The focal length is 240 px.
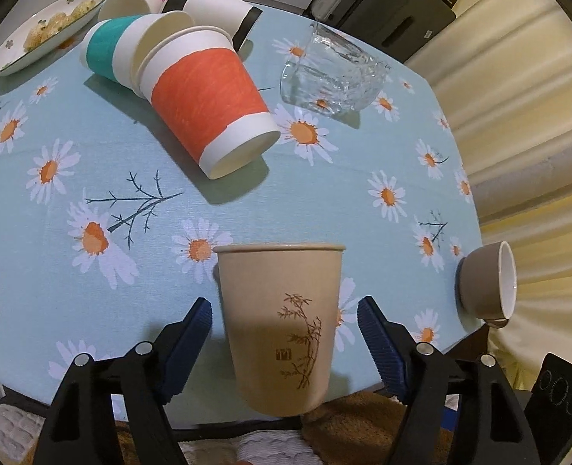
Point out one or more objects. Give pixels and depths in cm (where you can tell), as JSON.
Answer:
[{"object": "tipped glass", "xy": [332, 78]}, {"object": "orange-banded cup", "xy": [209, 105], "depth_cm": 11.3}, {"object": "teal-banded cup", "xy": [104, 52]}]

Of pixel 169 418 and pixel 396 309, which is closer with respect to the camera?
pixel 169 418

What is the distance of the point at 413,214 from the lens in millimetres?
236

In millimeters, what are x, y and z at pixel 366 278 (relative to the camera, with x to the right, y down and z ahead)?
(67, 38, 191)

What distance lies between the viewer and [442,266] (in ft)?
0.787

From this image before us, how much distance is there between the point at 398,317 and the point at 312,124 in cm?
19.8

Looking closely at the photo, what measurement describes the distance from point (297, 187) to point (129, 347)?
167mm

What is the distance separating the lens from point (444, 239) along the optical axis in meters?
0.254

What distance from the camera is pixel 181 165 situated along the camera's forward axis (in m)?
0.153

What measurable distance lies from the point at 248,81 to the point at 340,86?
127 millimetres

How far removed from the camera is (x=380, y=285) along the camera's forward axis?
0.195 meters

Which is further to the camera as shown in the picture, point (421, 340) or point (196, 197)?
point (421, 340)

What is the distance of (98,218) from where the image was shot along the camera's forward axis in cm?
12.3

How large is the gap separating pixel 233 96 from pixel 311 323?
4.82 inches

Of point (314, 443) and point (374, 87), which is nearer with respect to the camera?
point (374, 87)

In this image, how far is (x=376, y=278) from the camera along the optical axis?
0.195m

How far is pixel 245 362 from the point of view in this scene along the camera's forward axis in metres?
0.099

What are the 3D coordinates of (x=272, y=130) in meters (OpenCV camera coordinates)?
(-0.008, -0.058, 0.128)
